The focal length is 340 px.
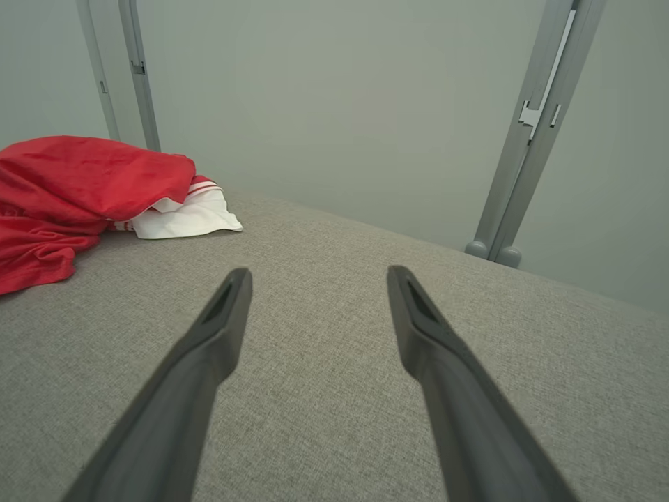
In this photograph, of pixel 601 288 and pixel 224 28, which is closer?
pixel 601 288

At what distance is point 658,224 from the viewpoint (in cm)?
54.4

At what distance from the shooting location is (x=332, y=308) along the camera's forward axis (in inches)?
11.13

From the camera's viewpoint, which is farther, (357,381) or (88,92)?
(88,92)

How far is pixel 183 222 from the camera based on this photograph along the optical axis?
14.51 inches

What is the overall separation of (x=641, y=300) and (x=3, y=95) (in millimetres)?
1305

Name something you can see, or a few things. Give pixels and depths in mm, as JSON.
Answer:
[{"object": "garment", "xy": [63, 202], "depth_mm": 303}]

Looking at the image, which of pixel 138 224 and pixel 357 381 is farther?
pixel 138 224

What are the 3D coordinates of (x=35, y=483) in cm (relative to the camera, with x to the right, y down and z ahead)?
(-15.8, 12.4, 16.4)

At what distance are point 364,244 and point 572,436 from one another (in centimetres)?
23.9

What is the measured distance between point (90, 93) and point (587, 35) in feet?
3.418

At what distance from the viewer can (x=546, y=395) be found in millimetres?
230

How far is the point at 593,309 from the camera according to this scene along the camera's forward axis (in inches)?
13.00

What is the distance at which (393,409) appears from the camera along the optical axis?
210 mm

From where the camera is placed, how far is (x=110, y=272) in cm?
30.4

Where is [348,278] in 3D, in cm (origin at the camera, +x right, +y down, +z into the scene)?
(1.3, 2.6, 32.0)

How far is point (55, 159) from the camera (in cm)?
31.1

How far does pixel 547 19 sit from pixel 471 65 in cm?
11.1
